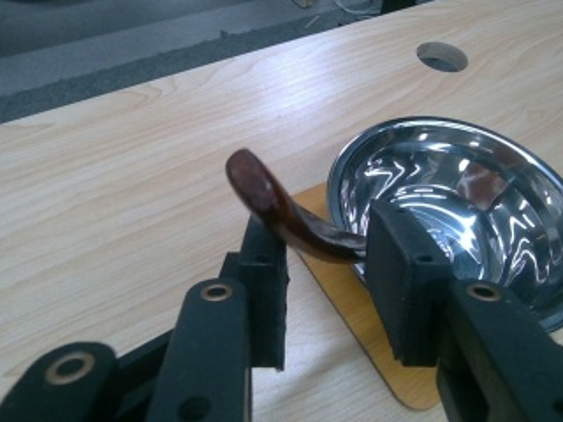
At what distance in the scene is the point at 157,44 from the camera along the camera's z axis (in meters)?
1.341

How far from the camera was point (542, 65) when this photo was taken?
358 millimetres

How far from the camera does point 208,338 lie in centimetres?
6.1

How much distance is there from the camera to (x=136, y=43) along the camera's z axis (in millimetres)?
1344

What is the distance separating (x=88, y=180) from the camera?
9.93 inches

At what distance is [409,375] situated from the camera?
0.187 m

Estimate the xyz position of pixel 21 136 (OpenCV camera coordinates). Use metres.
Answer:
(-0.183, -0.053, 0.271)

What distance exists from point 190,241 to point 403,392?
5.55 inches

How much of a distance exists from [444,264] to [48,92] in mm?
1379

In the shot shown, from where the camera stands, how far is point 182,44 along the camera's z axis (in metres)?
1.349

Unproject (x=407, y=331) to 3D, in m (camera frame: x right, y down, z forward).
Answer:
(0.027, 0.025, 0.080)

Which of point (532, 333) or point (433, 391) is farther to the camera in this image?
point (433, 391)

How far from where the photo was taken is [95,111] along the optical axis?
0.949 ft

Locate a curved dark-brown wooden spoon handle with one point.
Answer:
(282, 211)

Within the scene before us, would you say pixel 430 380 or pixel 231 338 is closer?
pixel 231 338

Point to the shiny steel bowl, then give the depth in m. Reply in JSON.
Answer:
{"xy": [556, 271], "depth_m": 0.182}

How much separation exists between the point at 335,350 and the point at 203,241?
9.8 centimetres

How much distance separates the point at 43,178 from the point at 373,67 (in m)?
0.277

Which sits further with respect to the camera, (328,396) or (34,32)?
(34,32)
